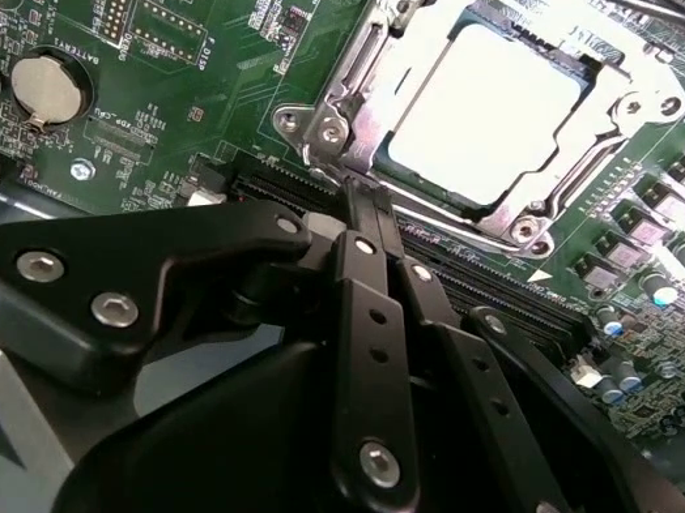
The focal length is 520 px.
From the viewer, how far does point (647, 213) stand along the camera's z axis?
0.549 feet

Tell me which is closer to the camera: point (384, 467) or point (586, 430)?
point (384, 467)

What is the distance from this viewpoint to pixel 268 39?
0.140 meters

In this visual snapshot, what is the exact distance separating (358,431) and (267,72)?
0.363 feet

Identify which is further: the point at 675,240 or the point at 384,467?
the point at 675,240

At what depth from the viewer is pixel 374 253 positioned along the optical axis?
0.120m

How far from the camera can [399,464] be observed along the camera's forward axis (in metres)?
0.066

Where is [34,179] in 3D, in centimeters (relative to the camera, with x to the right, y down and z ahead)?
(-10.3, -2.6, 16.6)

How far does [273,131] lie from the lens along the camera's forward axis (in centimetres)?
15.5

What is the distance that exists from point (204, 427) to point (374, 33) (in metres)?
0.107

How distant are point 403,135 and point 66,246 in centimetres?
9.8

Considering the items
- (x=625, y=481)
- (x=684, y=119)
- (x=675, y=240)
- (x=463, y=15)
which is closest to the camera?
(x=625, y=481)

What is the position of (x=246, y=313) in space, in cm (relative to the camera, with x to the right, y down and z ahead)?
(-2.0, 1.2, 10.8)

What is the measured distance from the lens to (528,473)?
0.074 meters

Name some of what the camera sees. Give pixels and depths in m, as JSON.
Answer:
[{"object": "cpu cover", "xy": [634, 98], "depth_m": 0.142}, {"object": "motherboard", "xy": [216, 51], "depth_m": 0.142}]

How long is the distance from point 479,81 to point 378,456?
0.107 metres

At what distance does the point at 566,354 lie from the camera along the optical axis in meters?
0.193

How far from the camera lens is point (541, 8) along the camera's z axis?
0.132 meters
